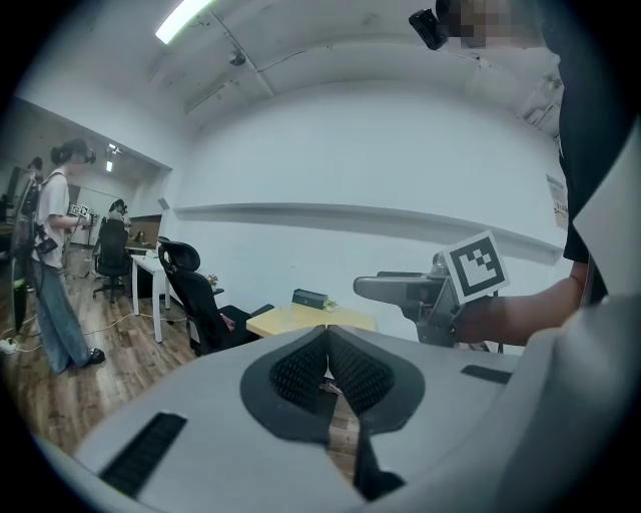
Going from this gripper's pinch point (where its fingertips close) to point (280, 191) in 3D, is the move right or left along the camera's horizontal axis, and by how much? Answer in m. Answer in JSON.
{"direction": "left", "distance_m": 0.352}

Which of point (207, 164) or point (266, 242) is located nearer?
point (266, 242)

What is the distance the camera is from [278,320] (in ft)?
2.447

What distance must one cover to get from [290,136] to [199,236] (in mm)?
1651

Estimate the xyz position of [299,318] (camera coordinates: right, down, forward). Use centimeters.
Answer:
(-13.0, 36.8, 83.4)

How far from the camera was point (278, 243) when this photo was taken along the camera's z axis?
4.344 ft

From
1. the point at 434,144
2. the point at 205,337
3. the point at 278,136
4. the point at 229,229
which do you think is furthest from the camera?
the point at 229,229

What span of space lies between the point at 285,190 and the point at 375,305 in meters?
1.143

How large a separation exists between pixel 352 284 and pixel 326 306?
0.269m

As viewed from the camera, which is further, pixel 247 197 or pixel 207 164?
pixel 207 164

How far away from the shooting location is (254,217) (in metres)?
1.424

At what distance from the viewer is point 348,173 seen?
1.031m

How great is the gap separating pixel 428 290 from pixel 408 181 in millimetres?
1038

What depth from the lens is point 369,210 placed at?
1.065 meters

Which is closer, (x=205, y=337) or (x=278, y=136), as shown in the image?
(x=205, y=337)

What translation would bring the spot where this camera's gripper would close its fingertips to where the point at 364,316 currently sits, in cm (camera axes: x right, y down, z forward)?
(29.3, 39.0, 91.7)

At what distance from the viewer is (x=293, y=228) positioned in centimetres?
129.7

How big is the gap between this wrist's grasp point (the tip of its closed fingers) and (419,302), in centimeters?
13.0

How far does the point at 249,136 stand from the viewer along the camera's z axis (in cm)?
138.1

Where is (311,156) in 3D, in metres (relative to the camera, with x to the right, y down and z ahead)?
(-0.087, -0.819, 1.130)

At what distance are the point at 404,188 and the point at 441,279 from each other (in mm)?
993

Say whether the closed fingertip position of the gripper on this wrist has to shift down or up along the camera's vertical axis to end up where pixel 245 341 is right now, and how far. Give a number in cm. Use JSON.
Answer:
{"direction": "down", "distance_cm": 57.5}

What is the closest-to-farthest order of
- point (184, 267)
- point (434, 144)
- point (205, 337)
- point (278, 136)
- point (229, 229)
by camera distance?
point (184, 267)
point (205, 337)
point (434, 144)
point (278, 136)
point (229, 229)

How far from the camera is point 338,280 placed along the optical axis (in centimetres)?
116.1

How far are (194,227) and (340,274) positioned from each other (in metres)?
2.056

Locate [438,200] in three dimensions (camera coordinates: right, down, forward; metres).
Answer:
(0.785, -0.367, 0.848)

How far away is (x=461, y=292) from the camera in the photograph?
0.129 metres
